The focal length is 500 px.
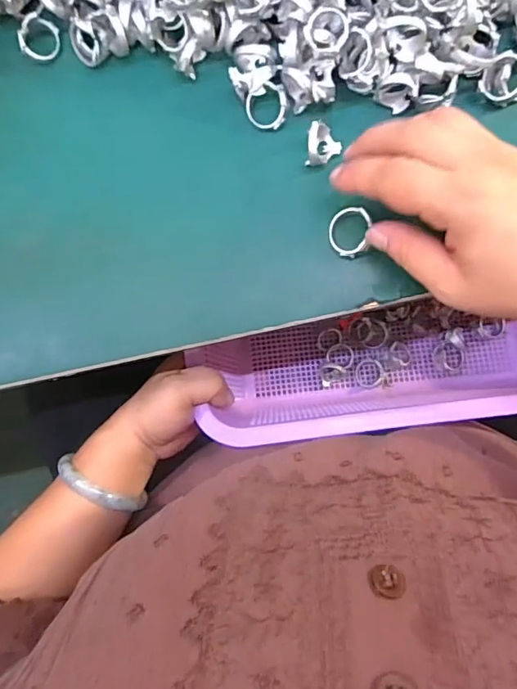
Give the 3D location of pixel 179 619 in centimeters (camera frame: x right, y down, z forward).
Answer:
(-2.8, 9.9, 18.0)

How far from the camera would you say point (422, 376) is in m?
0.42

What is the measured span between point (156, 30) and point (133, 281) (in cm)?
14.5

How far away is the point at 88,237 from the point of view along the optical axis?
0.31m

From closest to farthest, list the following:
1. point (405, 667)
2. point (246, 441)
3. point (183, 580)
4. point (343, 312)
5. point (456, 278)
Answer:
point (405, 667) → point (183, 580) → point (456, 278) → point (343, 312) → point (246, 441)

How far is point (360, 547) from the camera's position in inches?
7.81

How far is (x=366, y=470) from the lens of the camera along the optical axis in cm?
24.9

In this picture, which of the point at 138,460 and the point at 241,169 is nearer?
the point at 241,169

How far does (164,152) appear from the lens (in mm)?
304

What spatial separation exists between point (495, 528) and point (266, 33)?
0.28 m

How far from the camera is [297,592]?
186 mm

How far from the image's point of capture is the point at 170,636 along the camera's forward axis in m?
0.18

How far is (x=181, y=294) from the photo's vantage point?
0.30 meters

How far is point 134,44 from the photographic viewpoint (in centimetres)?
30.4

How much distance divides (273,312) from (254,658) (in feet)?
0.59

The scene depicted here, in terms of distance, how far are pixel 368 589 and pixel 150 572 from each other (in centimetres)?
8.7

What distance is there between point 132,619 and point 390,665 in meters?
0.09

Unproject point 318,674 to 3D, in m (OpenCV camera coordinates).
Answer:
(0.020, 0.111, 0.167)

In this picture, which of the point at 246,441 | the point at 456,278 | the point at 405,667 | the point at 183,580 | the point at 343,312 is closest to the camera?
the point at 405,667

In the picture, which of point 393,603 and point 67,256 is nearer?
point 393,603

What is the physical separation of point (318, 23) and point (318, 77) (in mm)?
27

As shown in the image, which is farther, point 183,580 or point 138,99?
point 138,99

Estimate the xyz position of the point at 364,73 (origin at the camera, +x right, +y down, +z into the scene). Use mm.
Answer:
(58, -148, 271)
